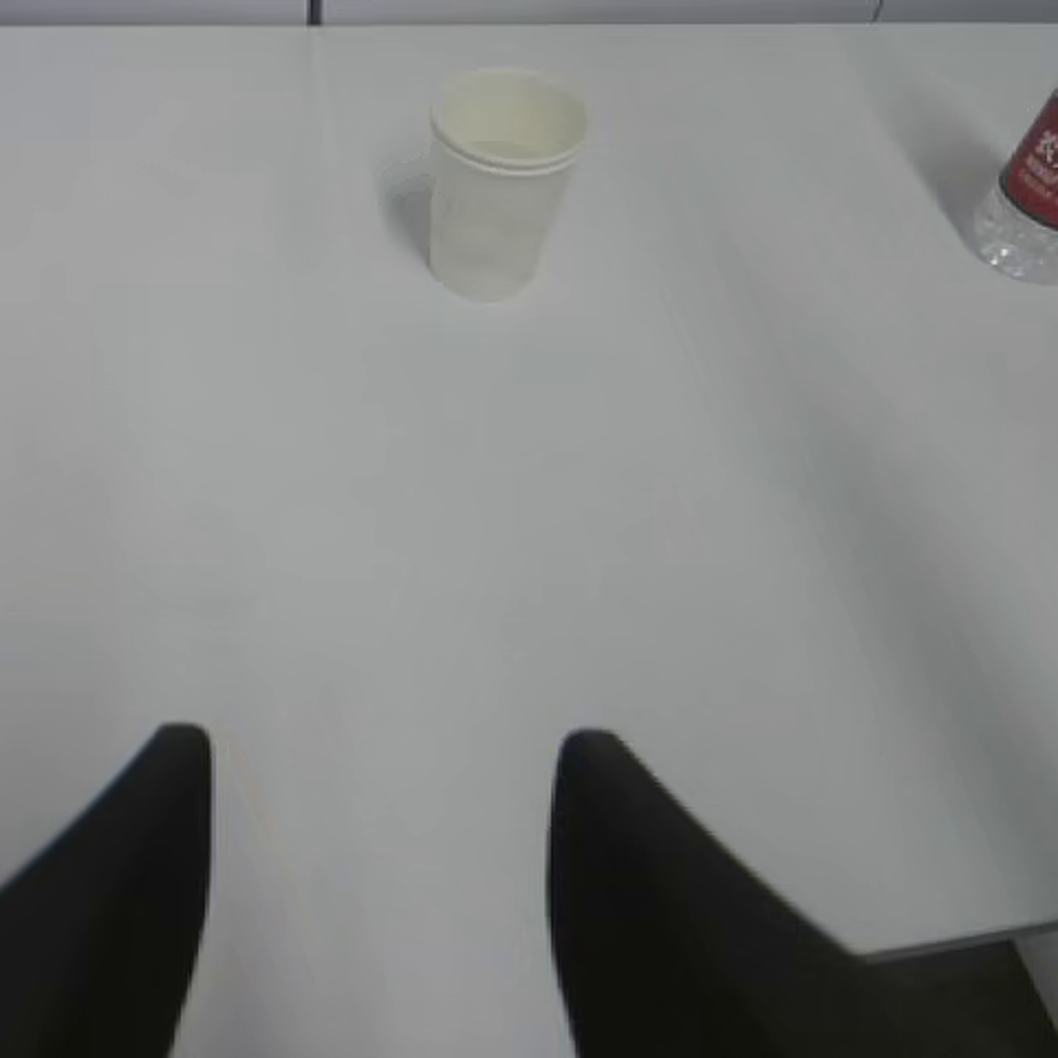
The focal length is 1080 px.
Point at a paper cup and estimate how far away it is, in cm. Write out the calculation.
Pixel: (508, 126)
Edges: (449, 285), (529, 70)
Span in the image = sqrt((529 - 449)**2 + (285 - 70)**2) = 229 px
Physical span ~ 10.3 cm
Depth = focal length * physical span / span in the image = 1080 * 10.3 / 229 = 48.6 cm
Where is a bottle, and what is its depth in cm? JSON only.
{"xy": [1026, 219], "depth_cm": 53.6}
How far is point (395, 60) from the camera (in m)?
0.637
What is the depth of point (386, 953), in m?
0.326
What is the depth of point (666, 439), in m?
0.465
